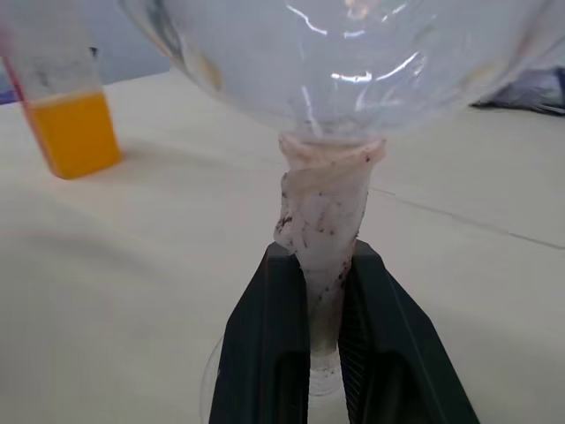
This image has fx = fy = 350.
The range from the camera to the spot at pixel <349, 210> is 70 mm.
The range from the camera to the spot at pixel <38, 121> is 269 mm.
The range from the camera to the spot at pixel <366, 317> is 63 mm.
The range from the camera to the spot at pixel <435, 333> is 64 mm.
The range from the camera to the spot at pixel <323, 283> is 73 mm.
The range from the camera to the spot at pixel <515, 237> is 199 mm.
